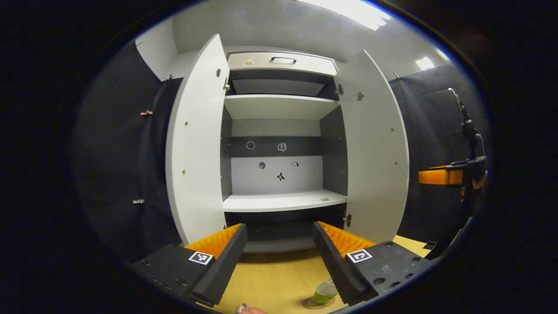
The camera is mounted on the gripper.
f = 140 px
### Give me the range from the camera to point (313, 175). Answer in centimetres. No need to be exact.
Estimated at 71 cm.

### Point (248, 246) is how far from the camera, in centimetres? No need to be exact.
Roughly 43 cm from the viewpoint.

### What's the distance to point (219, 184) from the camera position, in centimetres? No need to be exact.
Depth: 40 cm.

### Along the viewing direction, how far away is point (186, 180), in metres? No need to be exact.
Depth: 0.22 m.

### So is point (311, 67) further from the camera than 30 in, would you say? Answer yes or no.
No.

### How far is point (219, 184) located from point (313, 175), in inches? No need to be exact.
That's roughly 19 in.

